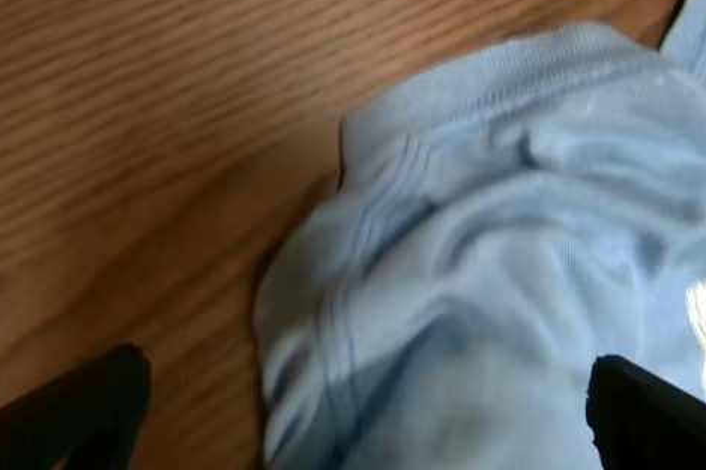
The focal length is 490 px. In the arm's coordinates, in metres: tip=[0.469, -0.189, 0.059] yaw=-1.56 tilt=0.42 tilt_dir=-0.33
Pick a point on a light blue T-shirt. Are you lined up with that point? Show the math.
Light blue T-shirt: at (589, 209)
Going straight down, the gripper lands at: (341, 292)
Error right in the image ≈ 0.087 m
Error up in the image ≈ 0.026 m
Image right, in the arm's axes = (cos(yaw), sin(yaw)) = (cos(-1.56), sin(-1.56)) = (0.011, -1.000)
Image up, in the arm's axes = (-sin(yaw), cos(yaw)) = (1.000, 0.011)
Move = error right × image right + error up × image up = 0.087 × (0.011, -1.000) + 0.026 × (1.000, 0.011) = (0.027, -0.087) m
Goal = tip + move = (0.469, -0.189) + (0.027, -0.087) = (0.496, -0.276) m
Length of the move = √(0.027² + (-0.087)²) = 0.091 m
Lined up (within 0.02 m)? 0.091 ≥ 0.02, so no
